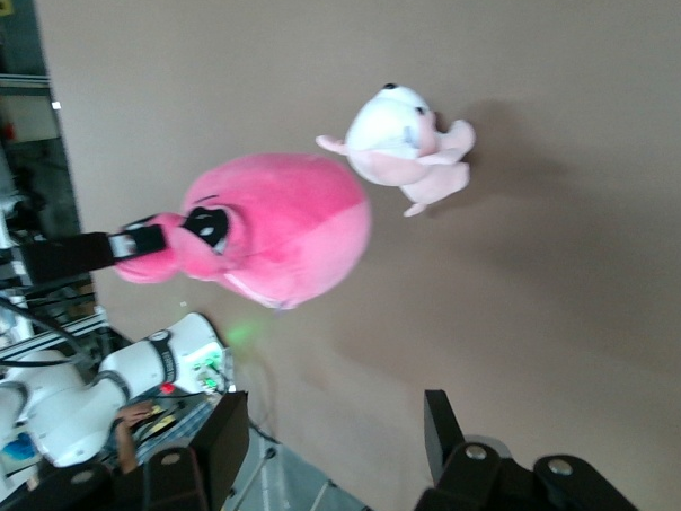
Aligning with the pink toy at pixel 274,227. Lateral correction? Vertical correction? Answer in a sentence. Answer: To point right at the pink toy at pixel 274,227, I need to shift 0.05 m left and 0.06 m up.
Distance the end effector must still advance to draw level with the pink toy at pixel 274,227? Answer in a sentence. Answer: The fingertips would draw level with the pink toy at pixel 274,227 after a forward move of 0.15 m.
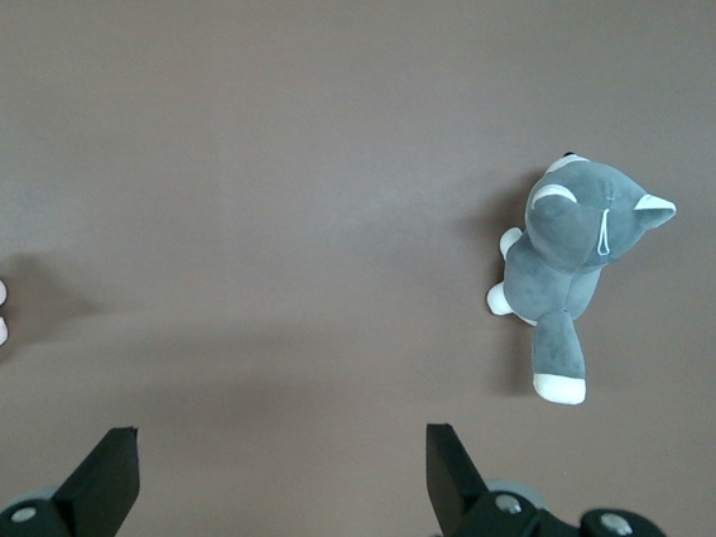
Aligning with the toy at pixel 587,212. Lateral correction? Vertical correction? Answer in a sentence. Answer: To point right at the toy at pixel 587,212, I need to shift 0.28 m right and 0.07 m up.
Distance the end effector must still advance to draw level with the toy at pixel 587,212? Answer in a sentence. Answer: The fingertips would draw level with the toy at pixel 587,212 after a forward move of 0.32 m.
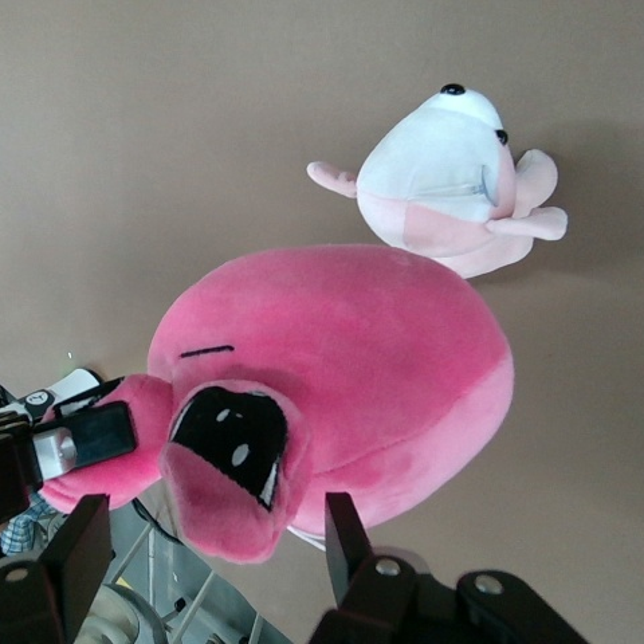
Aligning with the pink toy at pixel 439,191. Lateral correction? Vertical correction? Answer in a sentence. Answer: To point right at the pink toy at pixel 439,191, I need to shift 0.13 m right and 0.12 m up.
Distance the end effector must still advance to draw level with the pink toy at pixel 439,191? Answer in a sentence. Answer: The fingertips would draw level with the pink toy at pixel 439,191 after a forward move of 0.17 m.
